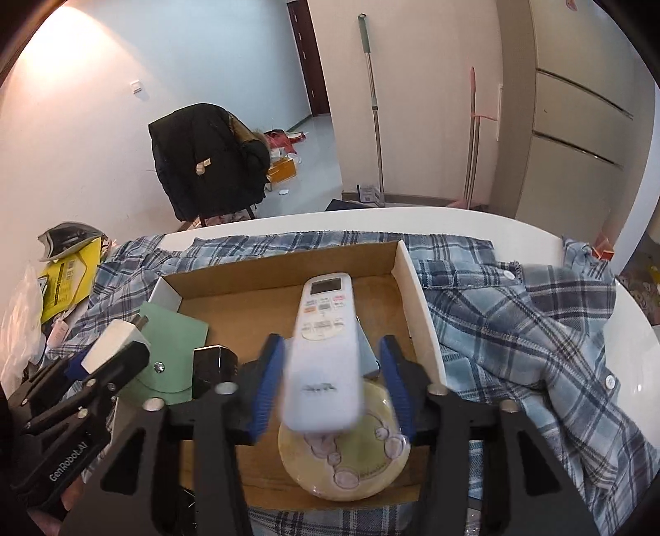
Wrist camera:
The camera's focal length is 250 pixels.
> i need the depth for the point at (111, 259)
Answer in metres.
0.334 metres
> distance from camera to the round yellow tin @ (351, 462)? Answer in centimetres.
9.7 centimetres
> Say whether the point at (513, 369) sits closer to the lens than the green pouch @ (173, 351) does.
yes
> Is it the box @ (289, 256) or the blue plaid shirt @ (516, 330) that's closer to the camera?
the blue plaid shirt
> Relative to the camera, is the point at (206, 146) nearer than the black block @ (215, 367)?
no
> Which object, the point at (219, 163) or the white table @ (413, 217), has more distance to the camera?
the point at (219, 163)
